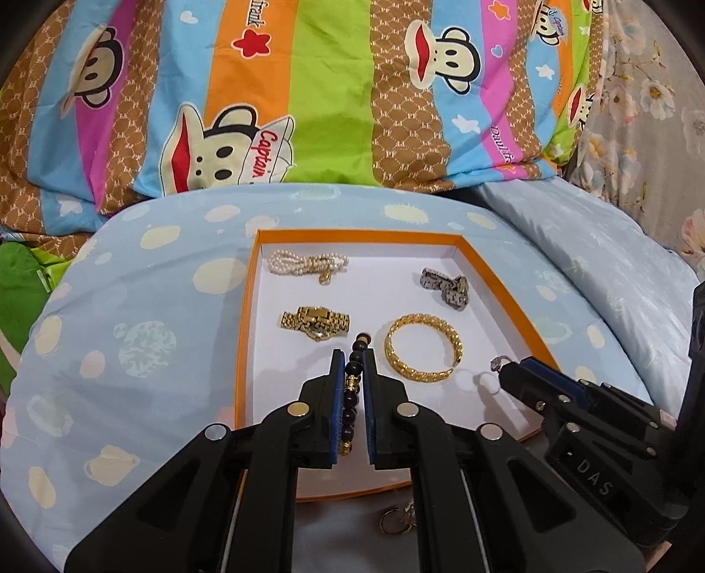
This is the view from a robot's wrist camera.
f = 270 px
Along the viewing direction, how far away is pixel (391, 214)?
approximately 340 millimeters
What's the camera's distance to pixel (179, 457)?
approximately 49 millimeters
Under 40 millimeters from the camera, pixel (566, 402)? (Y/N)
N
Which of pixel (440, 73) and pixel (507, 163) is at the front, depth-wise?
pixel (440, 73)
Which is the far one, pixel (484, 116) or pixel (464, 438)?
pixel (484, 116)
